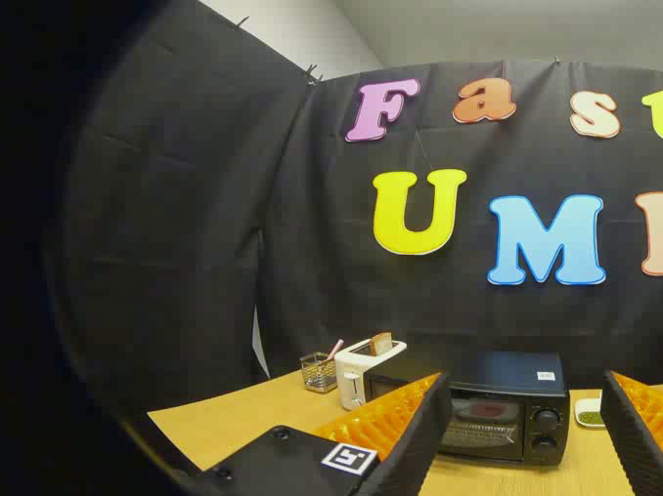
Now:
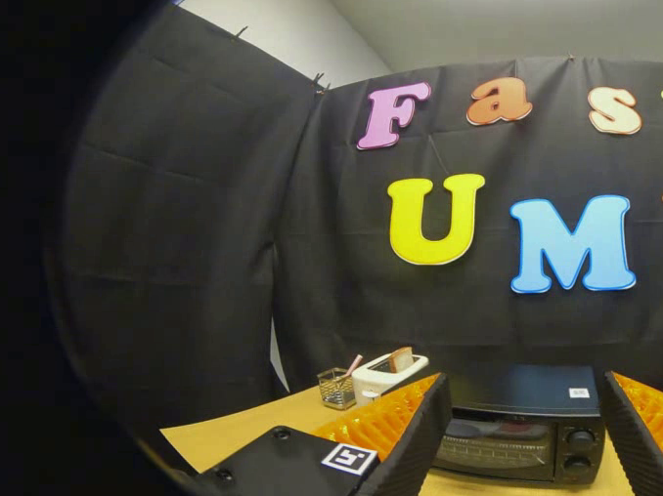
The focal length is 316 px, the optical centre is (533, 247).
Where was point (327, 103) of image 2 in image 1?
[318, 94]
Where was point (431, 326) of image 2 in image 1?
[410, 313]
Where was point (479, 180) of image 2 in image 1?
[461, 175]
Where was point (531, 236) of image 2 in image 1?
[508, 231]
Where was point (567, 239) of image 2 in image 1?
[542, 235]
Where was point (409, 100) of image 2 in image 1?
[398, 95]
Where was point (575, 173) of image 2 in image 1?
[553, 172]
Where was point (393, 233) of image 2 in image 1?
[377, 223]
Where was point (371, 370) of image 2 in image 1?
[351, 353]
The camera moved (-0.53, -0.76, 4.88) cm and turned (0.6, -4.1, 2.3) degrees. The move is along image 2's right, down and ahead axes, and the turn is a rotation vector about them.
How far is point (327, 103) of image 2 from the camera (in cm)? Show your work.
Same point in image 1: (318, 94)
Lens distortion: too large to triangulate
Depth ≈ 102.8 cm
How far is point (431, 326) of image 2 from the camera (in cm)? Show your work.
Same point in image 1: (410, 313)
Lens distortion: too large to triangulate
Depth ≈ 84.8 cm
